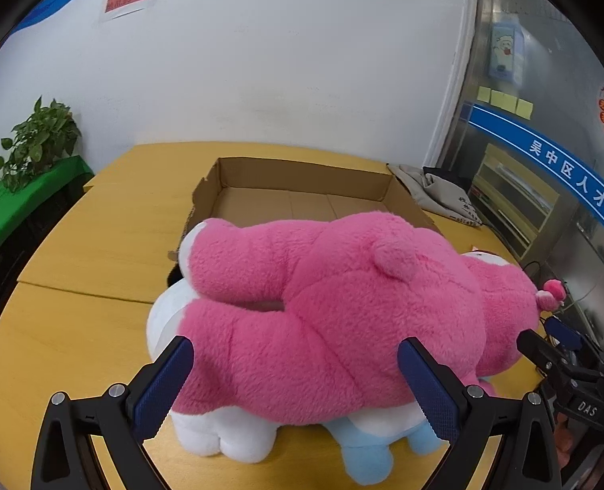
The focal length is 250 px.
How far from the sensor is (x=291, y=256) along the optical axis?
0.172m

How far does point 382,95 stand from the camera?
818 mm

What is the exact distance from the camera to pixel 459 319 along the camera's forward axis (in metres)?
0.125

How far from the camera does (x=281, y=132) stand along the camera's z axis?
2.930 feet

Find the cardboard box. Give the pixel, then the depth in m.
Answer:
(300, 199), 0.577 m

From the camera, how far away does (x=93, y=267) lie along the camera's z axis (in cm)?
30.8

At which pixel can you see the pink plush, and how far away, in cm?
(339, 329), 13.0 cm

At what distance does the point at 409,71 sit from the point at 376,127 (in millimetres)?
305

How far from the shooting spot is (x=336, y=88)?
2.603 feet

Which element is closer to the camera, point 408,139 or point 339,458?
point 339,458

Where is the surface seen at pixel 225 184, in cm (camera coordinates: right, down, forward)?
(-18.1, -14.7, 55.8)

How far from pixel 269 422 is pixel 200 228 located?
0.180 metres

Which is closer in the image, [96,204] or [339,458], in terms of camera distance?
[339,458]

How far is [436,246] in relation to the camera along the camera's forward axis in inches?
5.94

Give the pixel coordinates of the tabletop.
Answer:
(79, 329)

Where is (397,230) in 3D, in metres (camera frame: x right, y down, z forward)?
(0.060, -0.010, 0.145)

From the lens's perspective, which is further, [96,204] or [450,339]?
[96,204]

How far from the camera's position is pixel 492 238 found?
0.676 meters

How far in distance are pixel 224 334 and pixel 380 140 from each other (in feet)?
3.406

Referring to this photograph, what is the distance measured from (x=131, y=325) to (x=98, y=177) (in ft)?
1.984
